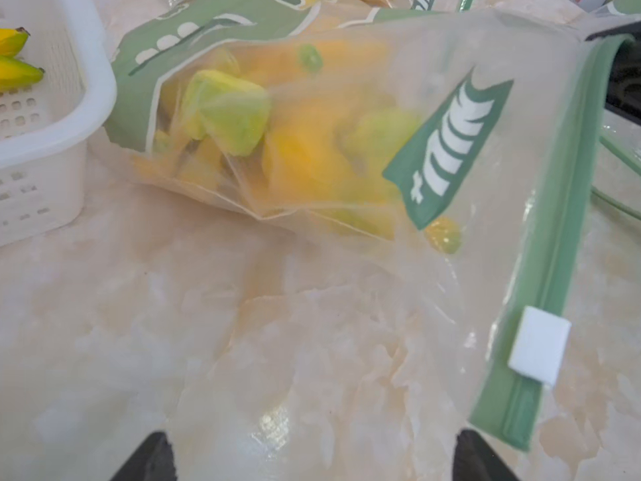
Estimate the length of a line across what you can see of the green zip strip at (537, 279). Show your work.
Physical span ≈ 10.4 cm
Endpoints: (497, 438), (598, 40)
Span in pixels = √((598 − 497)² + (438 − 40)²) = 411 px
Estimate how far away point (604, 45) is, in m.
0.127
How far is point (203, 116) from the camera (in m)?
0.215
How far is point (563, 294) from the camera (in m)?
0.104
